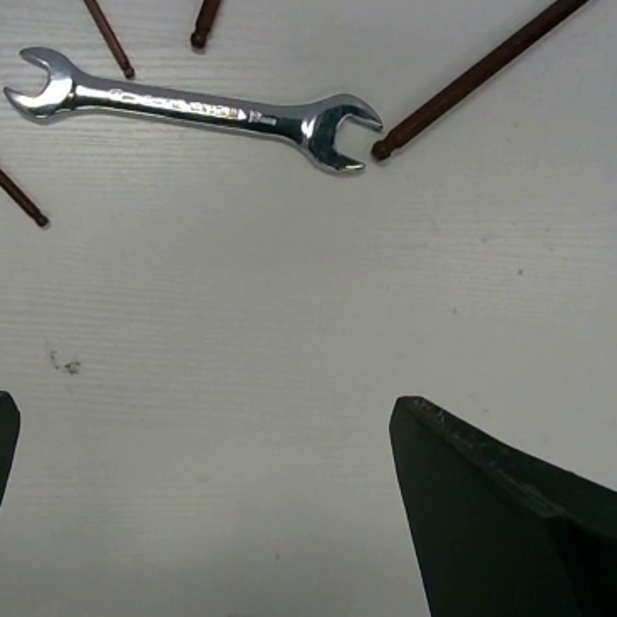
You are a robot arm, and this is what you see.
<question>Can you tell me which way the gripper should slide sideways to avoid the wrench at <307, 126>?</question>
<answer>Left.</answer>
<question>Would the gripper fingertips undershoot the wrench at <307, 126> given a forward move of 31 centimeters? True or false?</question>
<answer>False.</answer>
